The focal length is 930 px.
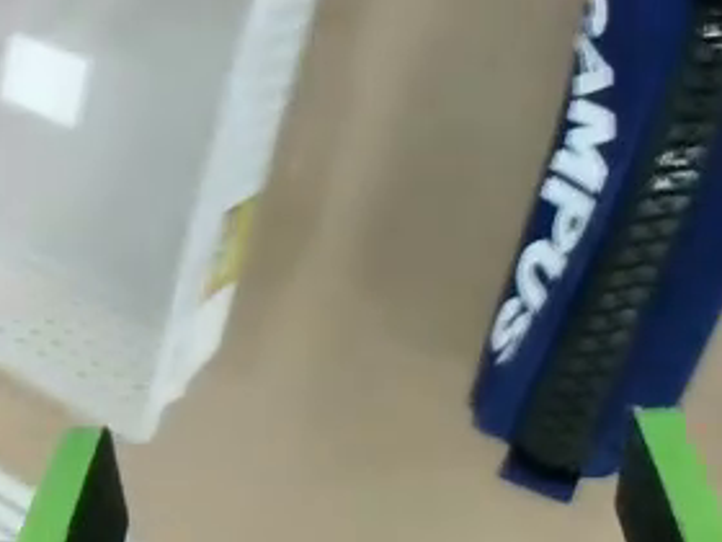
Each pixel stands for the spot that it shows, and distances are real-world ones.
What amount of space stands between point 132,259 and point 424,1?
7.49 inches

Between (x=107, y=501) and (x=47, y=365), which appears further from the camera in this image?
(x=47, y=365)

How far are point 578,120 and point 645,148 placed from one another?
0.075 metres

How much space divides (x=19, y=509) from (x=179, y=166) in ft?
1.414

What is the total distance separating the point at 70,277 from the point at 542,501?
257mm

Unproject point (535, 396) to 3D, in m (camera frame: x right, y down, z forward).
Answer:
(0.056, 0.041, 0.299)

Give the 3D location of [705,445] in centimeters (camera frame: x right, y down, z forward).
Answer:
(14.7, 7.7, 38.0)

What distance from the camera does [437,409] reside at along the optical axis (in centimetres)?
41.7

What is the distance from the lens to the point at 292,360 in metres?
0.436

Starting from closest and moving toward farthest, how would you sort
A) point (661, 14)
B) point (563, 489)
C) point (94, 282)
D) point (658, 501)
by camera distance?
point (658, 501)
point (661, 14)
point (563, 489)
point (94, 282)

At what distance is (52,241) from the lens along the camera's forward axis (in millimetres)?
464

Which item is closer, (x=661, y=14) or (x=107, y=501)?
(x=107, y=501)

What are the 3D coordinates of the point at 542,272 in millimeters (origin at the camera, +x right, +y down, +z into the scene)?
(67, 1, 343)

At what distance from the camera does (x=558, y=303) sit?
0.983 ft

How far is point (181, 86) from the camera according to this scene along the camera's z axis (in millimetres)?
416

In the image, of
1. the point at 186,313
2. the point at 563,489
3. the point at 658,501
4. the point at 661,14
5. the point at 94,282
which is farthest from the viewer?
the point at 94,282

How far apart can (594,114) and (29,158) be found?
0.286 meters

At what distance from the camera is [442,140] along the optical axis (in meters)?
0.383

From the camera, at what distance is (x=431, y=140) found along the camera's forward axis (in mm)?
385

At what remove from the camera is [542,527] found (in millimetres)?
416

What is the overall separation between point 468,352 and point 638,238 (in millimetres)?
149

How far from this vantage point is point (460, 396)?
1.351ft

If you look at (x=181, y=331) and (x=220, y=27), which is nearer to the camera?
(x=181, y=331)
